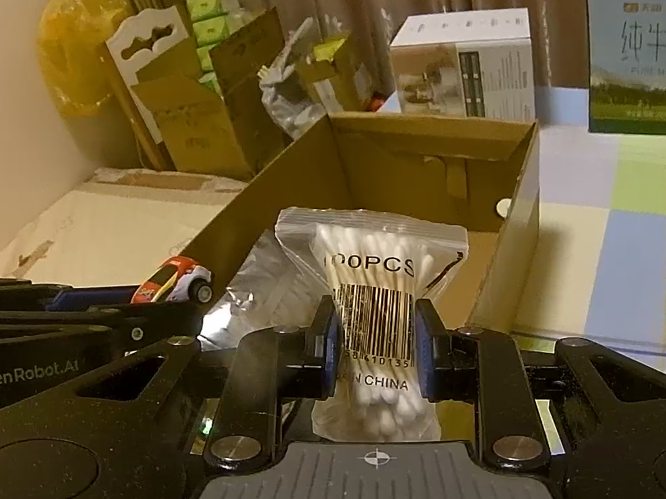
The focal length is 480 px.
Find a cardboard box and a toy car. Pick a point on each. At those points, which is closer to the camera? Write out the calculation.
Cardboard box: pixel (453, 62), depth ≈ 58.3 cm
Toy car: pixel (179, 279), depth ≈ 19.7 cm
Depths: 19.7 < 58.3
Closer: toy car
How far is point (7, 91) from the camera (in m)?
1.178
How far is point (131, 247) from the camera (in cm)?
109.2
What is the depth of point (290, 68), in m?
1.189
